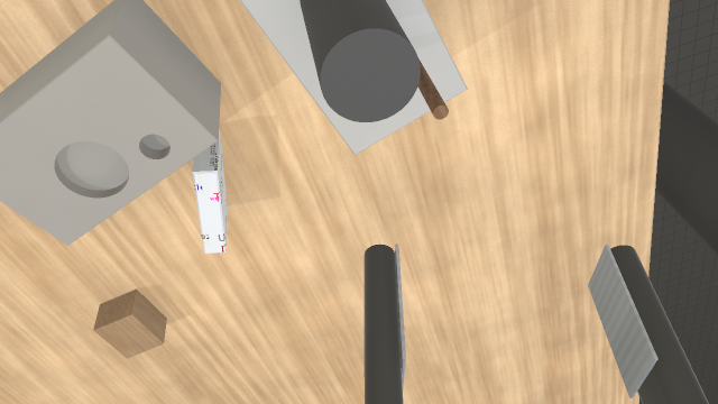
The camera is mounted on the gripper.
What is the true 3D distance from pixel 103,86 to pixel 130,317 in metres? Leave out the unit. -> 0.171
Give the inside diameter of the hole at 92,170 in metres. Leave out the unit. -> 0.029
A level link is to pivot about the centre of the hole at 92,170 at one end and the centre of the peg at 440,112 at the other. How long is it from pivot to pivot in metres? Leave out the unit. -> 0.138
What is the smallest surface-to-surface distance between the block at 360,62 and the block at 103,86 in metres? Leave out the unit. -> 0.045
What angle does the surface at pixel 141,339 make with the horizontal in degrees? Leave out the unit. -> 0
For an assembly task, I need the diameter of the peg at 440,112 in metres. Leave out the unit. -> 0.005
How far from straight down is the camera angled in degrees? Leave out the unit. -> 40
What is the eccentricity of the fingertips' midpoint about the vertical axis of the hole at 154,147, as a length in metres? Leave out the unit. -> 0.104
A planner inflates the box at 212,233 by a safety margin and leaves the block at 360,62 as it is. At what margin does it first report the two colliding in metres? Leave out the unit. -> 0.062
